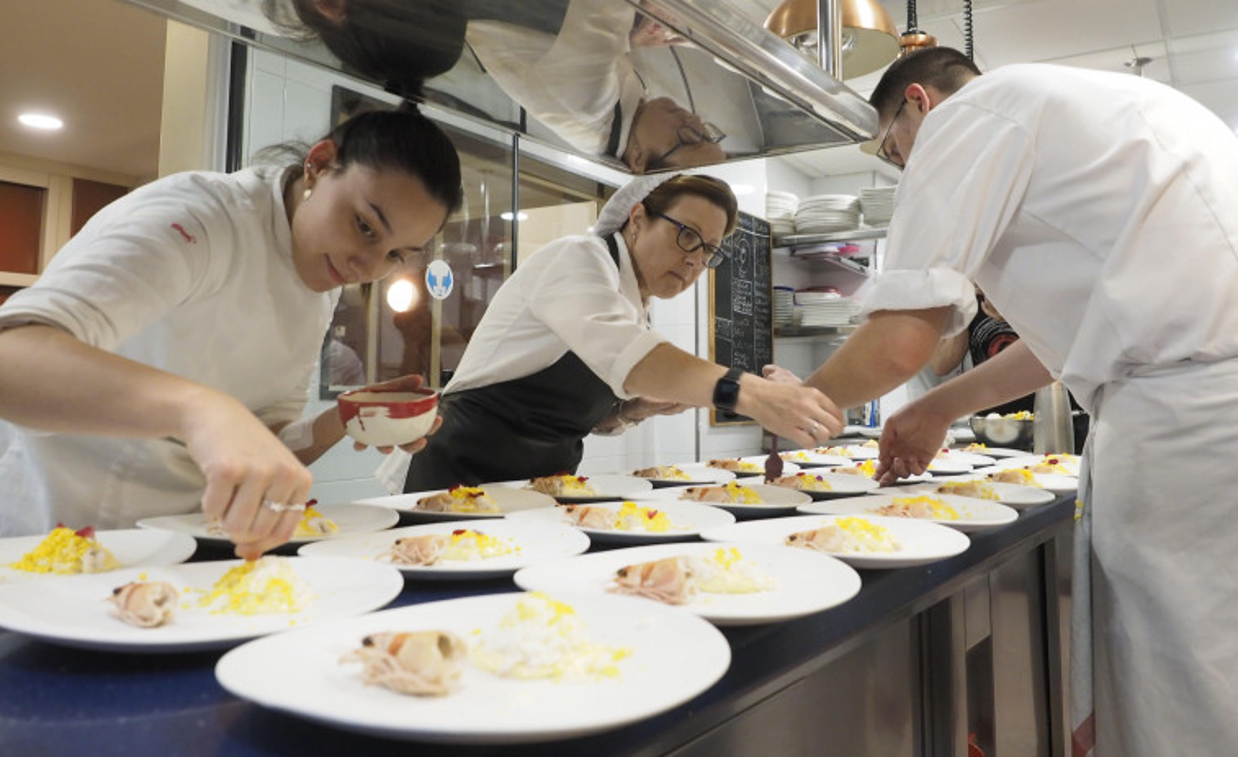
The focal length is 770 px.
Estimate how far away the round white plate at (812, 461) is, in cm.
286.3
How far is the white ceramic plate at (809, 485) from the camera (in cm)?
200.4
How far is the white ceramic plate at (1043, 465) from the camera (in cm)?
260.5
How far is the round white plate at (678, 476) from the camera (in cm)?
231.3
